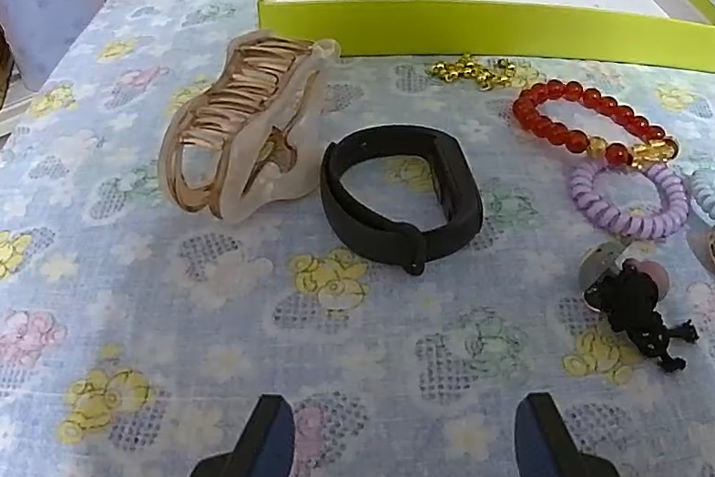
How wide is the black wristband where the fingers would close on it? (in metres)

0.054 m, roughly.

